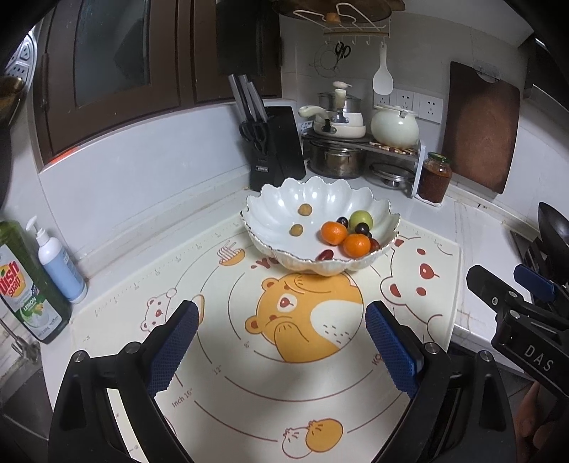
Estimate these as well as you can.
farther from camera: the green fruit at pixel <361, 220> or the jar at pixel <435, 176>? jar
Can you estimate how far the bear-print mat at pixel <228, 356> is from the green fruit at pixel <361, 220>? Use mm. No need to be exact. 317
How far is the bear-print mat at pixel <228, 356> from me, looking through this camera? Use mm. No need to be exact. 236
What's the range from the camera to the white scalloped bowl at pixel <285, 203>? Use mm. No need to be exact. 472
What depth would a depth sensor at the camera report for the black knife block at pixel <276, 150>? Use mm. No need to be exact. 507
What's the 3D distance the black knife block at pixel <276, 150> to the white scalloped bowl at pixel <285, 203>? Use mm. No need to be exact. 149
